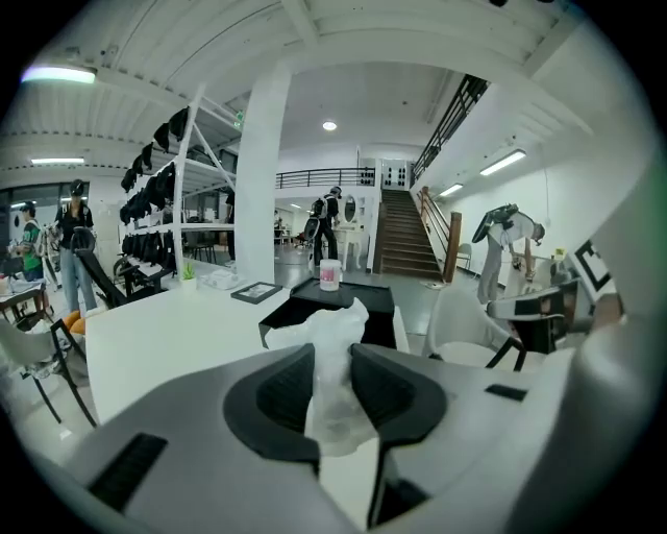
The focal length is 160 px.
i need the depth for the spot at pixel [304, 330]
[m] roughly 0.11 meters
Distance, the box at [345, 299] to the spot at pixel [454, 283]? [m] roughly 3.17 meters
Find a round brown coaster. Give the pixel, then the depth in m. I can't answer that: there isn't a round brown coaster in the photo.
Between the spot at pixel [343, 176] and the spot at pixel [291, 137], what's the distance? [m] roughly 2.73 meters
